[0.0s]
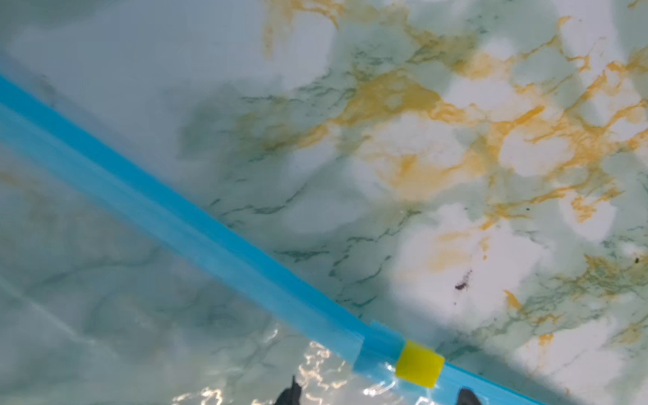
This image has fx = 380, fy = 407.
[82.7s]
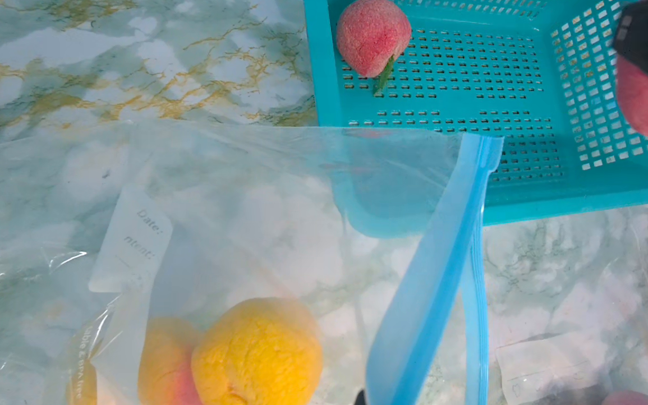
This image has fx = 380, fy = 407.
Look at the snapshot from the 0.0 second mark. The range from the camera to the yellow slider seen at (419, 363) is 120 millimetres.
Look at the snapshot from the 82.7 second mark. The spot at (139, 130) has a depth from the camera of 331 millimetres.
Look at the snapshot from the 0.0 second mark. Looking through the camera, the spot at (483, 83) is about 127 millimetres away.
